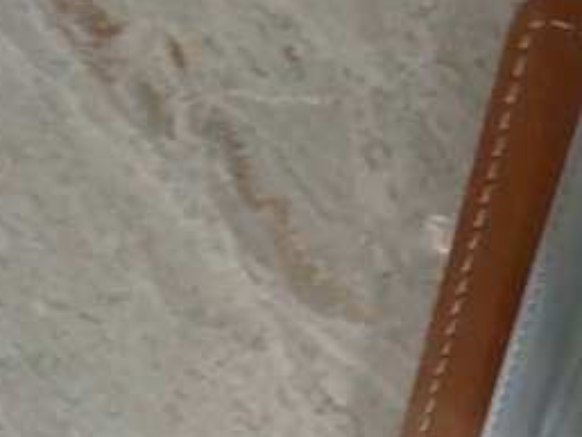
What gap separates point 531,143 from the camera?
3.69 inches

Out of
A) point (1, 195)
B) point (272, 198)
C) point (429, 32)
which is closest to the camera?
point (429, 32)

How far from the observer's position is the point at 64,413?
17.0 centimetres

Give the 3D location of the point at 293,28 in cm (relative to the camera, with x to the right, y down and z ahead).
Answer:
(0.1, -2.4, 11.4)

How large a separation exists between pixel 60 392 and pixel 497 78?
107 mm

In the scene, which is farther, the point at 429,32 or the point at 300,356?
the point at 300,356

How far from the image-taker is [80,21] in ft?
0.45

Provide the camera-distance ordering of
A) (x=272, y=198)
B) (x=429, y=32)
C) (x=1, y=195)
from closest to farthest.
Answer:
(x=429, y=32), (x=272, y=198), (x=1, y=195)

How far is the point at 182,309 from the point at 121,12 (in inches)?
1.80

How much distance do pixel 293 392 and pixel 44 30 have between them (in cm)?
6.7

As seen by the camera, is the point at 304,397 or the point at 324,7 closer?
the point at 324,7

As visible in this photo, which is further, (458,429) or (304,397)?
(304,397)

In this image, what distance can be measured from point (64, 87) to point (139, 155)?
1.7 cm

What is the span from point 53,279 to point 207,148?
4.6cm

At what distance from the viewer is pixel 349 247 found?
0.12 m

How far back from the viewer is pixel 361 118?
0.369 ft

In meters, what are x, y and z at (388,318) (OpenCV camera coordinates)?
(0.013, 0.014, 0.119)

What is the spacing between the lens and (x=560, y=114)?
9.1 centimetres

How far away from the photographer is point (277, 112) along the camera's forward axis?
12.0 centimetres

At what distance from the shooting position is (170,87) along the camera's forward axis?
0.13 meters

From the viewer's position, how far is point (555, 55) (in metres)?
0.09

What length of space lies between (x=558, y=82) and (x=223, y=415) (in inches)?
3.20

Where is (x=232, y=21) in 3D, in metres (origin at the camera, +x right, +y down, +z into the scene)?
(-0.007, -0.026, 0.120)
